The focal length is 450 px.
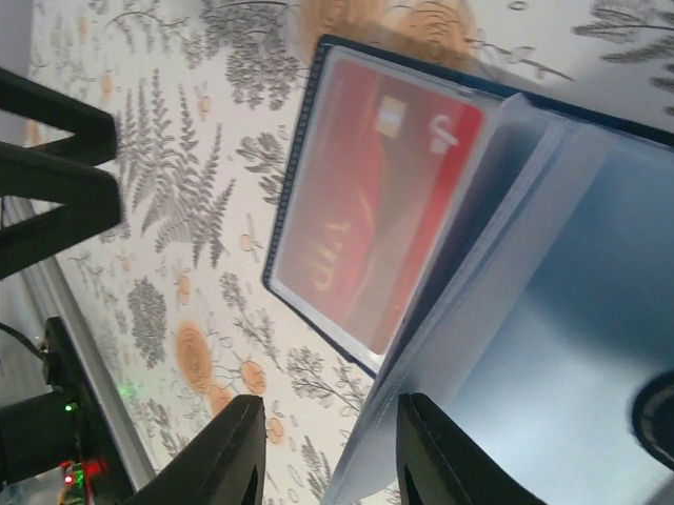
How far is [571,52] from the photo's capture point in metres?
0.111

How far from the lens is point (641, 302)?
0.099 metres

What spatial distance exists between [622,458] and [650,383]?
0.063 feet

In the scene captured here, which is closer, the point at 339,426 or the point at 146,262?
the point at 339,426

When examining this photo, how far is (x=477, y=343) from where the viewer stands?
118 mm

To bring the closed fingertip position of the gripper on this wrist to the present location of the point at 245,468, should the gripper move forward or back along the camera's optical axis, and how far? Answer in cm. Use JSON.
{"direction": "back", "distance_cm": 1.7}

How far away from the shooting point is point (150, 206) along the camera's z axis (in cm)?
27.5

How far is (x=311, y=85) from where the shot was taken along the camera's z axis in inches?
6.19

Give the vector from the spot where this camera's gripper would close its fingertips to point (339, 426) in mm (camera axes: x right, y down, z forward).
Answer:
(1, 35, 86)

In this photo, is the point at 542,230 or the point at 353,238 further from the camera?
the point at 353,238

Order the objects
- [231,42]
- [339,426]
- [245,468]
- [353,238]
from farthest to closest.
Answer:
[231,42] > [339,426] > [353,238] > [245,468]

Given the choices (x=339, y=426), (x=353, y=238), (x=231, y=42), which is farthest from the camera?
(x=231, y=42)

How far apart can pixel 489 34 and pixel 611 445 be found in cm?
10.9

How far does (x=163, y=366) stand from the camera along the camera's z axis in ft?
0.938

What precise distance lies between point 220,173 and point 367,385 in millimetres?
123

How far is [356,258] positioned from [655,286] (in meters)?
0.084

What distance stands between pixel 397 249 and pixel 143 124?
0.201 m

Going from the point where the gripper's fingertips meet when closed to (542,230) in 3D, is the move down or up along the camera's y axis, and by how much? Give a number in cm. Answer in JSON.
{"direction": "up", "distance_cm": 4.0}

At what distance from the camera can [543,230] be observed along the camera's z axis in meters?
0.106

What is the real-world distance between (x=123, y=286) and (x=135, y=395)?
0.081 m

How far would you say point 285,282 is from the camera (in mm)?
179

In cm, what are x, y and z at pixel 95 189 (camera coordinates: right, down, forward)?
(-6.6, -1.7, 12.2)

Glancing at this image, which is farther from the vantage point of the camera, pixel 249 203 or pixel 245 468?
pixel 249 203

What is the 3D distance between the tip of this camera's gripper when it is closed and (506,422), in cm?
5.4

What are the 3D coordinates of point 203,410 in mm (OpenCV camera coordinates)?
(-76, 91, 256)

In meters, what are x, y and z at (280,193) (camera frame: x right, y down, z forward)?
(-0.023, -0.024, 0.183)

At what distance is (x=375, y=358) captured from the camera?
0.158m
